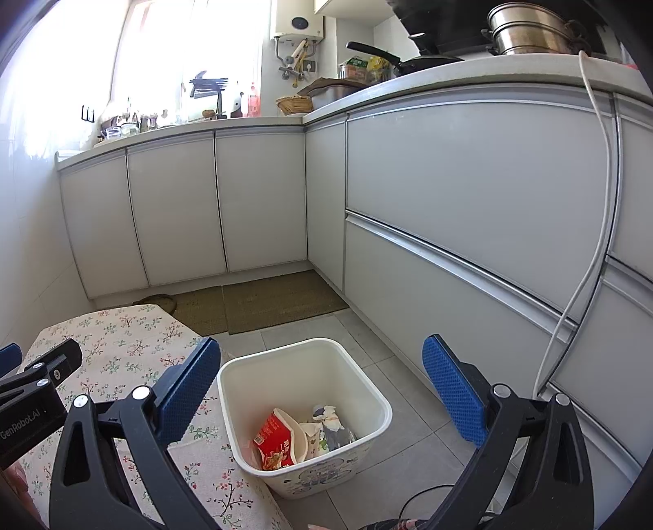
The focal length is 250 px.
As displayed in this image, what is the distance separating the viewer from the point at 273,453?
382 mm

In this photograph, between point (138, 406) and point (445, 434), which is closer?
point (138, 406)

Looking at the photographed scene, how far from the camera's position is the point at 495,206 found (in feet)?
1.075

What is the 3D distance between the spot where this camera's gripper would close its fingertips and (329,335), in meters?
0.761

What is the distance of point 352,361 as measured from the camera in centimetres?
39.9

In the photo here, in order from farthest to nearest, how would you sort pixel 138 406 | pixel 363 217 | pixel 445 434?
pixel 363 217 > pixel 445 434 > pixel 138 406

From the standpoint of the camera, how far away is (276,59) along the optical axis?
1.197m

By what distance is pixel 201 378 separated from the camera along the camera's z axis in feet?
0.280

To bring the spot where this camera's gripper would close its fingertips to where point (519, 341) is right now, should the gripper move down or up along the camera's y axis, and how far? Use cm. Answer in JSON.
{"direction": "down", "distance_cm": 8.1}

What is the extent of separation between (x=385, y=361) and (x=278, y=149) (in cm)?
93.7

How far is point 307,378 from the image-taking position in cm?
46.3

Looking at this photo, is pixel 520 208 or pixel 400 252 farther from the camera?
pixel 400 252

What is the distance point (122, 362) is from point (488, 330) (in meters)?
0.693

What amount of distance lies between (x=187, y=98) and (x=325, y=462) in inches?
63.57

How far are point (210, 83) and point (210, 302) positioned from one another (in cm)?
116.8

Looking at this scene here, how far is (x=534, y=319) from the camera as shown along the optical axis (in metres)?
0.279

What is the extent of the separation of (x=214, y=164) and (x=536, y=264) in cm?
108.8

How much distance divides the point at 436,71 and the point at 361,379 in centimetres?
56.4

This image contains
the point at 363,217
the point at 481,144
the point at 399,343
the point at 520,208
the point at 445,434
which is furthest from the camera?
the point at 363,217

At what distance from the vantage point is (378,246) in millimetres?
672

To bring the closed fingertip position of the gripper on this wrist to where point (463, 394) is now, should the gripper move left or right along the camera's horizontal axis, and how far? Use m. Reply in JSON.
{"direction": "right", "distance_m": 0.048}

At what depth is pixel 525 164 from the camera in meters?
0.253

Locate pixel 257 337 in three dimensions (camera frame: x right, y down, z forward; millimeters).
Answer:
(-226, 240, 848)

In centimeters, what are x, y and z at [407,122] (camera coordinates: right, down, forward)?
(18.9, -32.4, 46.6)

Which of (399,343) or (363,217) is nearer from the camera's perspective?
(399,343)

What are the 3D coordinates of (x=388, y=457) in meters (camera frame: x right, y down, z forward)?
(0.152, 0.427, 0.442)

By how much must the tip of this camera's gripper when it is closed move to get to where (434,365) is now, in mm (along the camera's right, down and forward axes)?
(47, 4, -36)
